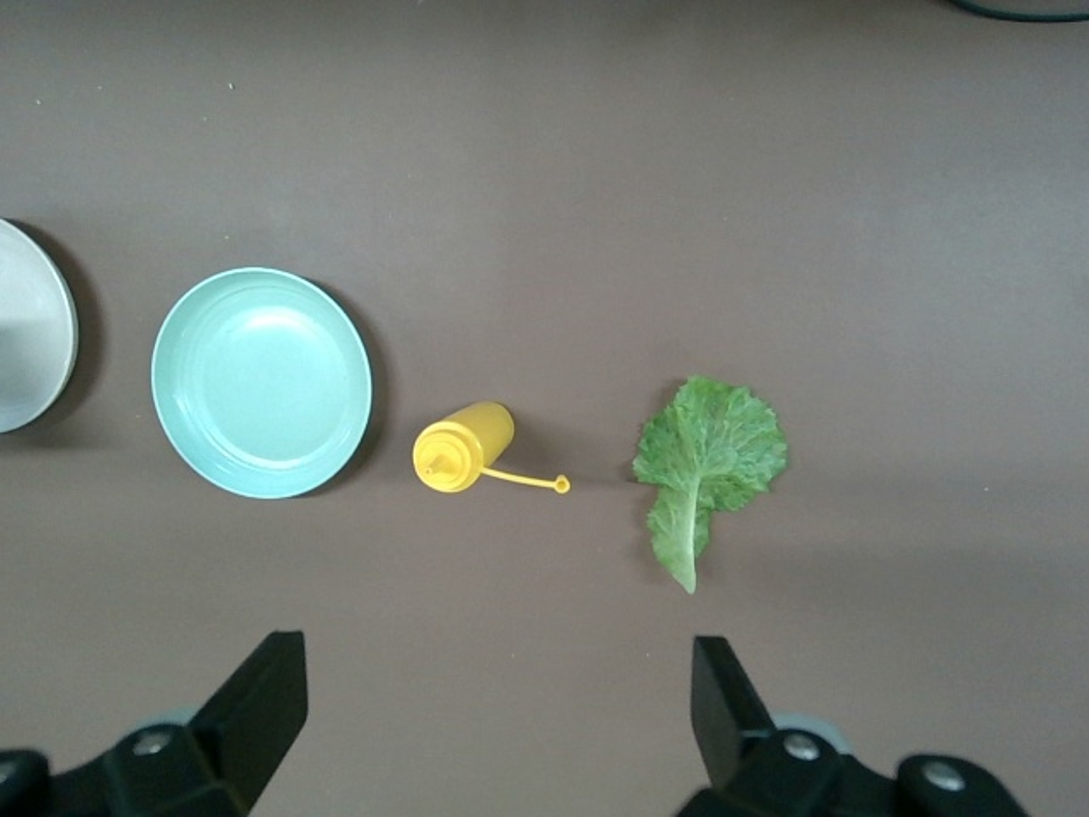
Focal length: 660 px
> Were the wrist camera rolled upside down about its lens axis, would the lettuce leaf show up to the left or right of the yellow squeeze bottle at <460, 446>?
Left.
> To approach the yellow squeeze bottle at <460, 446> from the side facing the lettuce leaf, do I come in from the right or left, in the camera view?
Right.
